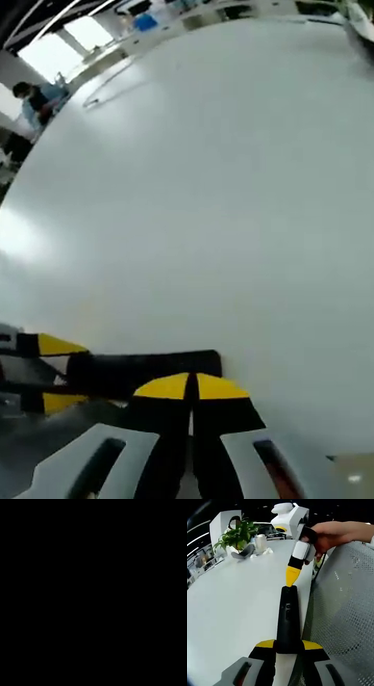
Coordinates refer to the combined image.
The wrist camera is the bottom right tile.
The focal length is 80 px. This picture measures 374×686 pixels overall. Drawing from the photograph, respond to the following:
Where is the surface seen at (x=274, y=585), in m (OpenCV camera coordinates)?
(-0.016, -0.019, 0.234)

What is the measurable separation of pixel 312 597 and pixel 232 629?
209 mm

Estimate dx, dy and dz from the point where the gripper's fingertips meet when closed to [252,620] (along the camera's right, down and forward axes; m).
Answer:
(-0.070, -0.004, 0.039)

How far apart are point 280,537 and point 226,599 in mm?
2692

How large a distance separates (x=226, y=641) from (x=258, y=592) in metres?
0.15

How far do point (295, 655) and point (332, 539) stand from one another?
222mm

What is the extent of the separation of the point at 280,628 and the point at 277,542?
110.7 cm

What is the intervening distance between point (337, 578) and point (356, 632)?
0.11 m

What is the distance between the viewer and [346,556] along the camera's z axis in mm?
115

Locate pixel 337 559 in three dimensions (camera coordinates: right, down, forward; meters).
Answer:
(0.125, -0.077, 0.142)

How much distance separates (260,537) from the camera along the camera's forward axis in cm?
44.8

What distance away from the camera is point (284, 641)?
3.86 inches

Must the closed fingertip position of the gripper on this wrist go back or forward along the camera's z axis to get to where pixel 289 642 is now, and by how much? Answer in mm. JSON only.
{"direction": "back", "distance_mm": 24}

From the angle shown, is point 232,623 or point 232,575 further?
point 232,575

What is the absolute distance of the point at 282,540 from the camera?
1.07 meters

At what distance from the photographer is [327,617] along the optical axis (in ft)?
0.41

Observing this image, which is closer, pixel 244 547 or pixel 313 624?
pixel 313 624

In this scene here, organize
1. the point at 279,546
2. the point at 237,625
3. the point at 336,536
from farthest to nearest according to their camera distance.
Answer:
the point at 279,546, the point at 237,625, the point at 336,536

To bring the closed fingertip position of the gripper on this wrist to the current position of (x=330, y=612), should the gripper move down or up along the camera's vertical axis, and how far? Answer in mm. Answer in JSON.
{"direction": "up", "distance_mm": 25}

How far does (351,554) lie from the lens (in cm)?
10.1

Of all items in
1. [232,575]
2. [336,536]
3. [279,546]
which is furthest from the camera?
[279,546]

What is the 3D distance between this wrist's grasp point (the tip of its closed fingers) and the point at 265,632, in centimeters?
4.5

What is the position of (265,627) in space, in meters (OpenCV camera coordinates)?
(-0.030, 0.066, 0.144)

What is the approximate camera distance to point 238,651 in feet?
0.36

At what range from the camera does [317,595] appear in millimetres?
186

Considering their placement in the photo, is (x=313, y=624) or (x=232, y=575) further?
(x=232, y=575)

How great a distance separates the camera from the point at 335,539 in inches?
4.45
